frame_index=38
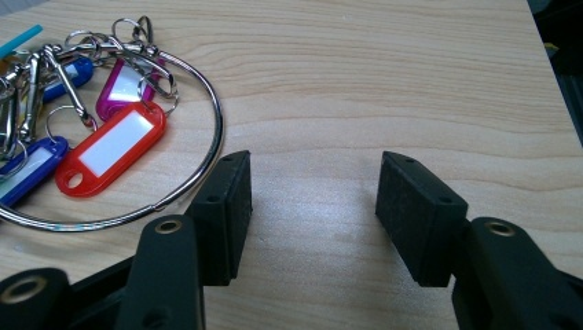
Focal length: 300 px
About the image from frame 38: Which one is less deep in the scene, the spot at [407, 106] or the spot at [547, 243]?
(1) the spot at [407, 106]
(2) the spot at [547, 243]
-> 2
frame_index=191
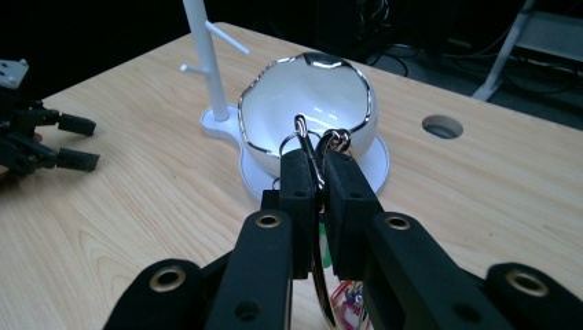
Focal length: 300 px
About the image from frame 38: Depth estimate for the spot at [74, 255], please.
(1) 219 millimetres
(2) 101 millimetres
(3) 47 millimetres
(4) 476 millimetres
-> 2
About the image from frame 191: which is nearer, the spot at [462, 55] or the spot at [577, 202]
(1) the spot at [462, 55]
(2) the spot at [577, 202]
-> 2
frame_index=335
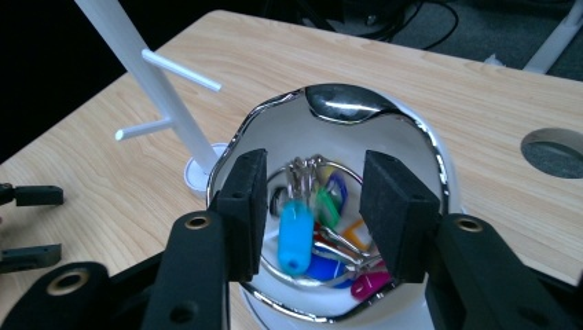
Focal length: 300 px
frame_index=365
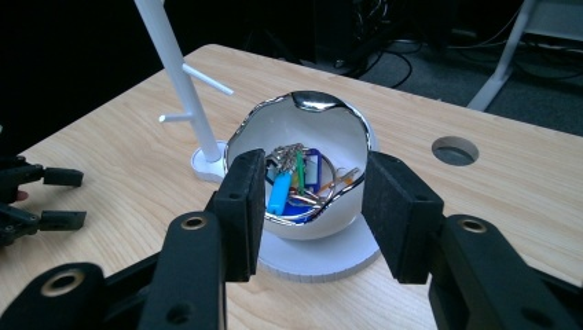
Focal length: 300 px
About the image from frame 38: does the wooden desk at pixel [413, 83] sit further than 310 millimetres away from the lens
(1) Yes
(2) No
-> 2
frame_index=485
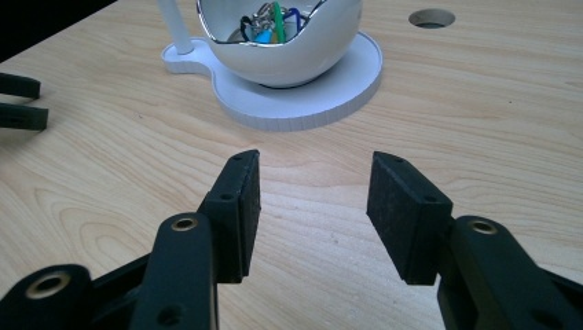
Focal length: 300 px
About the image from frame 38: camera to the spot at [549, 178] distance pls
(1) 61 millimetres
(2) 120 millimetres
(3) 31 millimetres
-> 2
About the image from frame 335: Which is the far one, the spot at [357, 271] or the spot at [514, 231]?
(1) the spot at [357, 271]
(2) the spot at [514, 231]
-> 2
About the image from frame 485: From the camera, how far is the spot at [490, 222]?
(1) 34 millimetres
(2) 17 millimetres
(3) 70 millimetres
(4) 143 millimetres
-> 3
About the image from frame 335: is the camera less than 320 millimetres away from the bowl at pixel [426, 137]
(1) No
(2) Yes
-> 2
